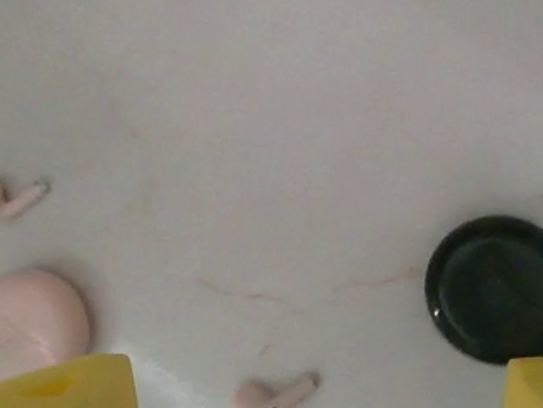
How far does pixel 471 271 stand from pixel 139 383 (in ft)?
0.449

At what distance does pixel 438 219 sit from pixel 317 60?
74 millimetres

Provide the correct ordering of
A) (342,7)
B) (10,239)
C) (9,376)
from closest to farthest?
(342,7), (9,376), (10,239)

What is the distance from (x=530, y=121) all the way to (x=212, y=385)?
15.3 cm

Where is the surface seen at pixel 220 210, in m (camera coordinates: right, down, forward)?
(-0.019, 0.002, 0.257)

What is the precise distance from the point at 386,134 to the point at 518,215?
0.178 feet

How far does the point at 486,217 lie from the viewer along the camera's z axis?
21.9 cm

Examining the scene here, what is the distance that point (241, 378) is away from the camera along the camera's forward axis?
258mm

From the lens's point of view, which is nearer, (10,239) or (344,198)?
(344,198)

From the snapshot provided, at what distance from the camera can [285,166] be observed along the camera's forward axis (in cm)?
25.0

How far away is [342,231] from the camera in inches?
9.65

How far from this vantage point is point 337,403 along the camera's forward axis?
24.8 centimetres

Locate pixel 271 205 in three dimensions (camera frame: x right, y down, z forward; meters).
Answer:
(0.000, 0.000, 0.252)

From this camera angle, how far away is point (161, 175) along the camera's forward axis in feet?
0.864

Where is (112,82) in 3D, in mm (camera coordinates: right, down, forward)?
(-64, -49, 268)

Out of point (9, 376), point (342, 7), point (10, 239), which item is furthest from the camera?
point (10, 239)

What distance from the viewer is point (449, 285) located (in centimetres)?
21.8

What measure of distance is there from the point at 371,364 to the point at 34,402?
7.11 inches

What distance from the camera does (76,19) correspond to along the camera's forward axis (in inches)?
10.66

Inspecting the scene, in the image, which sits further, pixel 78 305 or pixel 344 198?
pixel 78 305

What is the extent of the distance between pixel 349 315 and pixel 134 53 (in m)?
0.132

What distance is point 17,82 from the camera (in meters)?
0.279
